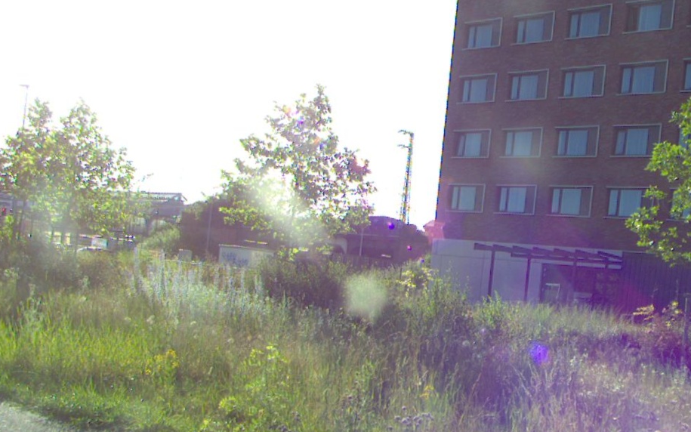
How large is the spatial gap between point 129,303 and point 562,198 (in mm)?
30104

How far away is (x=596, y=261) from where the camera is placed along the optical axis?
106ft

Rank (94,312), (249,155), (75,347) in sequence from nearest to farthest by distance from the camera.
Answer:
(75,347) → (94,312) → (249,155)

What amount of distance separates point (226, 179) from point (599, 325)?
9387 millimetres

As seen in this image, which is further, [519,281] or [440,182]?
[440,182]

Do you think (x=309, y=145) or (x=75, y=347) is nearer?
(x=75, y=347)

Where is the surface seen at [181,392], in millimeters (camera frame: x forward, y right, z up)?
(7641, -1622, -1706)

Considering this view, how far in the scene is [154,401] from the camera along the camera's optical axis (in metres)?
7.33

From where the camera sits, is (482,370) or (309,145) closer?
(482,370)

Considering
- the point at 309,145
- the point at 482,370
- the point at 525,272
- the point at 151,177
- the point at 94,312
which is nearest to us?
the point at 482,370

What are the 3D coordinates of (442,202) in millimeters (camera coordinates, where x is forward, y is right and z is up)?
(43363, 5699, 779)

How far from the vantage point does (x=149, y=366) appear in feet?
28.4

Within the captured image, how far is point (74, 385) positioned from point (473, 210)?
3570cm

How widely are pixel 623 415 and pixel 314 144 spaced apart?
13570 mm

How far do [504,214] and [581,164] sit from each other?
5.00m

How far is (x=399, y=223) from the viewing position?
70954 mm

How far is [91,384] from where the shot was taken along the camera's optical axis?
7967mm

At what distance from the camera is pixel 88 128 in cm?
2608

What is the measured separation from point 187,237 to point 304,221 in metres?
66.0

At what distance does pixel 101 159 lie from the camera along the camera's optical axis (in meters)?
24.5

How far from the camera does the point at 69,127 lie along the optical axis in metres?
25.5

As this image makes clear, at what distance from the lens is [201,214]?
82.1 meters

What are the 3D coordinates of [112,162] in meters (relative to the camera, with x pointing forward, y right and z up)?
(24.83, -7.11, 1.53)
